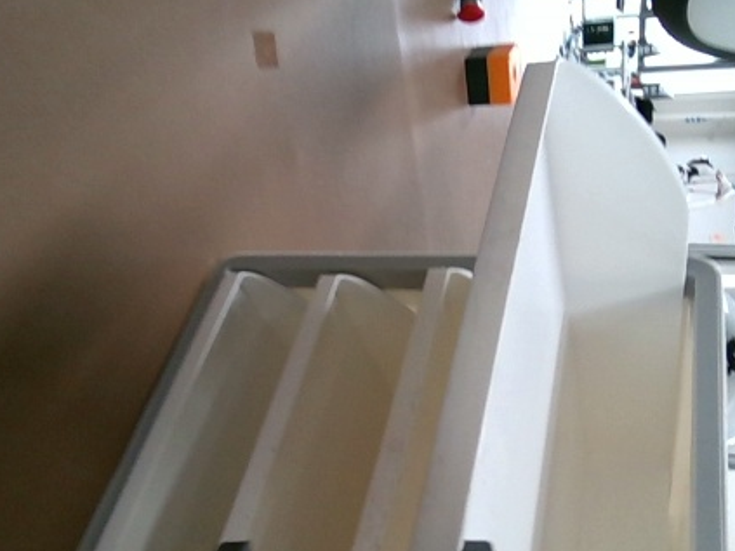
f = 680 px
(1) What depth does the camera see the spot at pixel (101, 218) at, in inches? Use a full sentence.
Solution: Along the camera's viewing axis, the spot at pixel (101, 218) is 13.3 in out.
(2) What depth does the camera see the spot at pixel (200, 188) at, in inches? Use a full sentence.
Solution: Along the camera's viewing axis, the spot at pixel (200, 188) is 16.3 in out.
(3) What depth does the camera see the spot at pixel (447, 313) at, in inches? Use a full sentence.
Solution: Along the camera's viewing axis, the spot at pixel (447, 313) is 13.3 in out.
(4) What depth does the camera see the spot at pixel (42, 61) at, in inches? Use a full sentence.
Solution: Along the camera's viewing axis, the spot at pixel (42, 61) is 12.1 in out.
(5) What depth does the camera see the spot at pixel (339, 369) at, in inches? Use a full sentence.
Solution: Along the camera's viewing axis, the spot at pixel (339, 369) is 14.4 in out.
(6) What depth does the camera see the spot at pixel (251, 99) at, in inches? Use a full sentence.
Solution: Along the camera's viewing axis, the spot at pixel (251, 99) is 18.3 in out.
